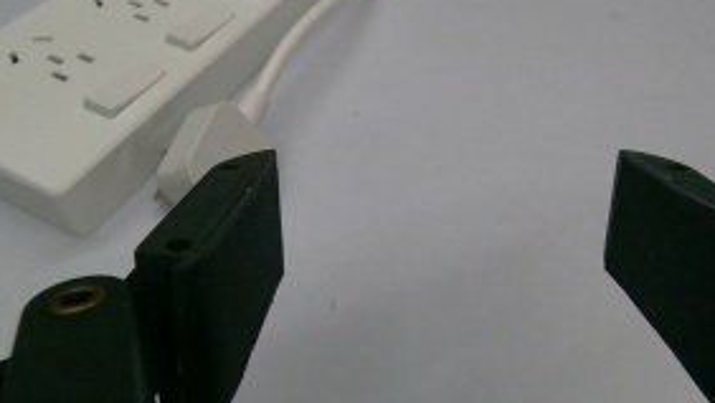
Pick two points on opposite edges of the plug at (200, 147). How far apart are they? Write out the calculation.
Actual size ~ 3.5 cm
Edges: (157, 171), (248, 121)
Size in pixels = sqrt((248 - 157)**2 + (171 - 121)**2) = 104 px
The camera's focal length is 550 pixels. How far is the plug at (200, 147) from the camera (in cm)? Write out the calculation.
Distance from the camera = focal length * actual size / size in pixels = 550 * 3.5 / 104 = 18.5 cm
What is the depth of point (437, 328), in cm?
17.9
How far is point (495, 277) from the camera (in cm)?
19.2
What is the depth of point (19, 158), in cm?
18.3
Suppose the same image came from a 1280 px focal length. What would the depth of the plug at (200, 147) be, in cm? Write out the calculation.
Distance from the camera = focal length * actual size / size in pixels = 1280 * 3.5 / 104 = 43.1 cm
